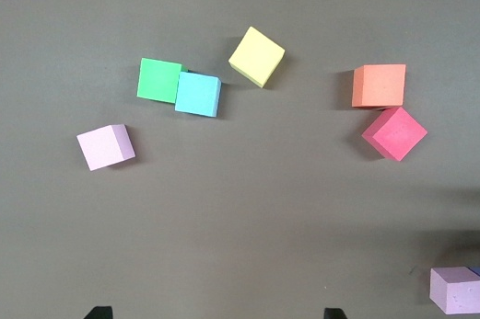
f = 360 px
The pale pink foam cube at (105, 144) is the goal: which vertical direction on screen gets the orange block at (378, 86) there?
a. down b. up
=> a
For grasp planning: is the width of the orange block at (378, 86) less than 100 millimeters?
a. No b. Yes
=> b
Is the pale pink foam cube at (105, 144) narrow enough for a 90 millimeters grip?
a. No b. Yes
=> b
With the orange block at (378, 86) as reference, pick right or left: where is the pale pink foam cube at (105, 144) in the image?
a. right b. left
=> b
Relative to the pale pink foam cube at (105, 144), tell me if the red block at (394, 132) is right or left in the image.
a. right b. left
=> a
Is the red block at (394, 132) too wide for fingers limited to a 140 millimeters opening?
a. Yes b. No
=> b
